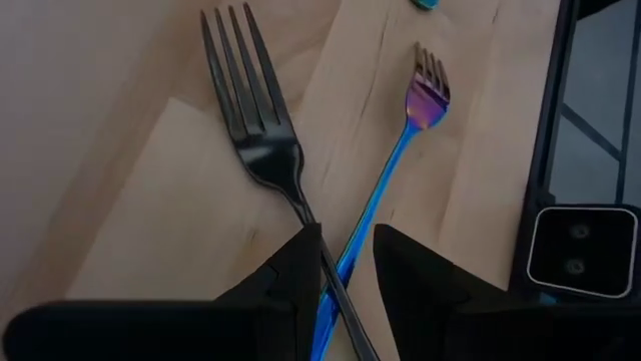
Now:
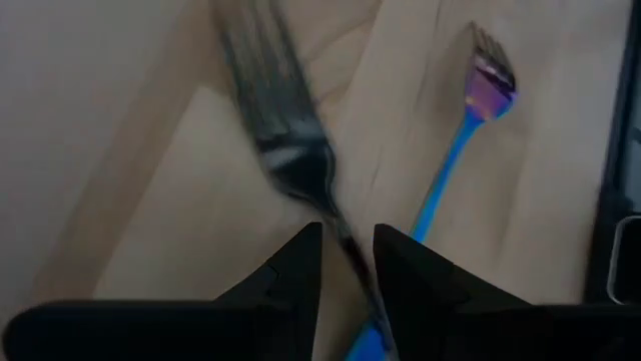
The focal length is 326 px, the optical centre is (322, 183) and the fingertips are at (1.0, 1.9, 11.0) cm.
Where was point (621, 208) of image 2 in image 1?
[544, 201]
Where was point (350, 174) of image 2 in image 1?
[307, 172]
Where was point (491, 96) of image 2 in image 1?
[428, 108]
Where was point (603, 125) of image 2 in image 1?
[530, 130]
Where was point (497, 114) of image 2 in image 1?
[433, 123]
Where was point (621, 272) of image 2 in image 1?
[537, 255]
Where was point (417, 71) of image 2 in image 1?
[364, 85]
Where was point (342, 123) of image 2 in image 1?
[298, 129]
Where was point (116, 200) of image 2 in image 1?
[97, 196]
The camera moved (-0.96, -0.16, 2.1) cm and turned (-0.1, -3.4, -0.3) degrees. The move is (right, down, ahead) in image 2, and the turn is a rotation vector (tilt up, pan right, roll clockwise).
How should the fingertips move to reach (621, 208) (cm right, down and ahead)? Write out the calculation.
In image 1: (544, 201)
Lens distortion: small
Without the rotation = (544, 201) rotated by (0.1, 3.4, 0.3) degrees = (573, 202)
Disparity in x = 573 − 621 = -48 px
Pixels from centre = 573 − 322 = 251 px
Depth = (focal length × move right − pixels from centre × move ahead) / disparity = (326 × (-0.96) − 251 × 2.1) / (-48) = (-312.96 − 527.1) / (-48) = -840.06 / (-48) = 17.5 cm
Right of the camera ≈ 16.3 cm
Down from the camera ≈ 1.3 cm
From the fingertips = (right, down, depth) − fingertips = (16.3, 1.3, 17.5) − (1.0, 1.9, 11.0) = (15.3, -0.6, 6.5) cm
Would the fingertips close on that exact spot? no
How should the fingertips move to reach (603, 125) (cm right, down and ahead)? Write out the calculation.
In image 1: (530, 130)
Lens distortion: small
Without the rotation = (530, 130) rotated by (0.1, 3.4, 0.3) degrees = (559, 128)
Disparity in x = 559 − 603 = -44 px
Pixels from centre = 559 − 322 = 237 px
Depth = (focal length × move right − pixels from centre × move ahead) / disparity = (326 × (-0.96) − 237 × 2.1) / (-44) = (-312.96 − 497.7) / (-44) = -810.66 / (-44) = 18.4 cm
Right of the camera ≈ 16.1 cm
Down from the camera ≈ -3.3 cm
From the fingertips = (right, down, depth) − fingertips = (16.1, -3.3, 18.4) − (1.0, 1.9, 11.0) = (15.1, -5.2, 7.4) cm
Would the fingertips close on that exact spot? no
